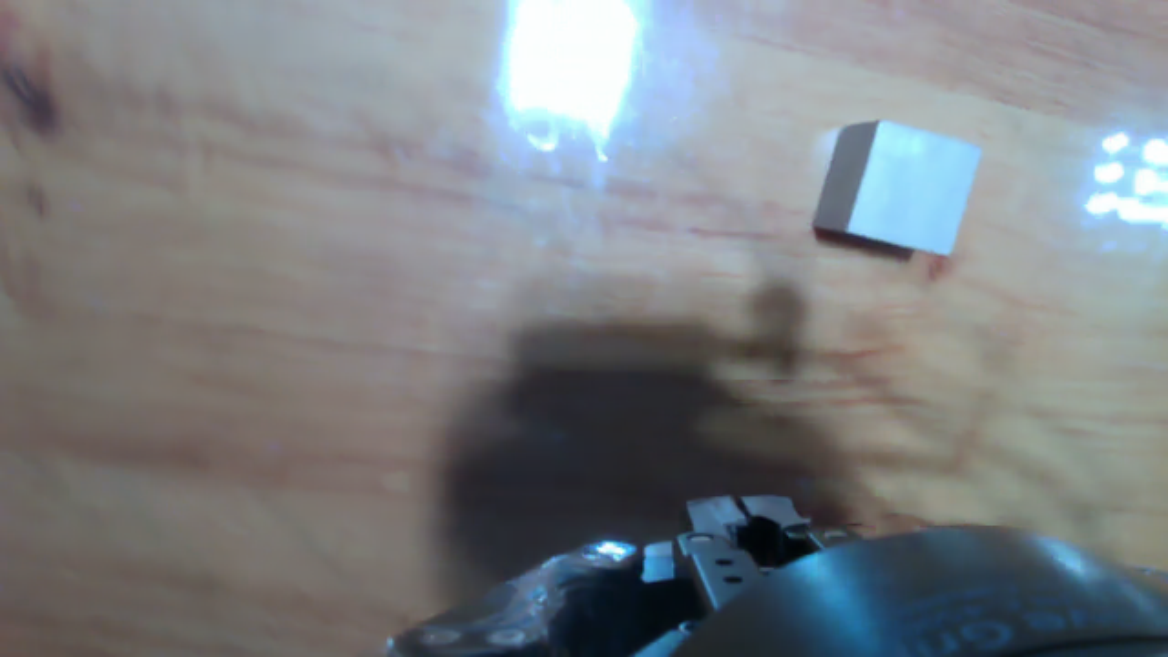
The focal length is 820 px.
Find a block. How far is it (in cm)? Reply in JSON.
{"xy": [902, 172], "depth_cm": 36.3}
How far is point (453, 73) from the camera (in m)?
0.395
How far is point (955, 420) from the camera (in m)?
0.436
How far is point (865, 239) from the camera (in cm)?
41.8
